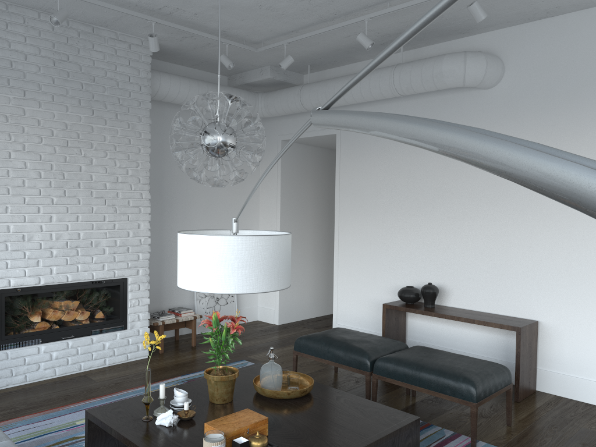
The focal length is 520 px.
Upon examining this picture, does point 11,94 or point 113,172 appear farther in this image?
point 113,172

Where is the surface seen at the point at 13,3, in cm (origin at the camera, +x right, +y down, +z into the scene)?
(-237, -183, 429)

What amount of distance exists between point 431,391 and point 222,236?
243 cm

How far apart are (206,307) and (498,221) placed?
3571 mm

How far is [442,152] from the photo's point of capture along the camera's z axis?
15.7 inches

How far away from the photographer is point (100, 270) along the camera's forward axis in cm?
490

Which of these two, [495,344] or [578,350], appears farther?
[495,344]

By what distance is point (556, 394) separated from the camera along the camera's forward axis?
14.4ft

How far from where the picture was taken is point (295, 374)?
3304 millimetres

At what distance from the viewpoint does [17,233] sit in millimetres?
4374

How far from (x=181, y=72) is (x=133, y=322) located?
2.96 meters

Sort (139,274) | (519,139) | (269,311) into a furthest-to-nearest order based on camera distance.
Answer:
(269,311) → (139,274) → (519,139)

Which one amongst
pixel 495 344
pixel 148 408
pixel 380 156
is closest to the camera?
pixel 148 408

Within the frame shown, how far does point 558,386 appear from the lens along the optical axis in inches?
173

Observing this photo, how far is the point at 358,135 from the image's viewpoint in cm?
587

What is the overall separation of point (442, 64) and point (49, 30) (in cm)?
348

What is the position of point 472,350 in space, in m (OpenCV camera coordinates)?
(1.67, 1.22, 4.94)

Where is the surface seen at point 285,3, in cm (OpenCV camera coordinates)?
(-10, -179, 421)

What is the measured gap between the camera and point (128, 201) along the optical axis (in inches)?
200

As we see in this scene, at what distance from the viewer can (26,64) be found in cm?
437

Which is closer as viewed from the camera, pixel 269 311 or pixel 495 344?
pixel 495 344

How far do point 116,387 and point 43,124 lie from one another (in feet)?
7.74

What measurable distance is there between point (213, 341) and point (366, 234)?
309 centimetres
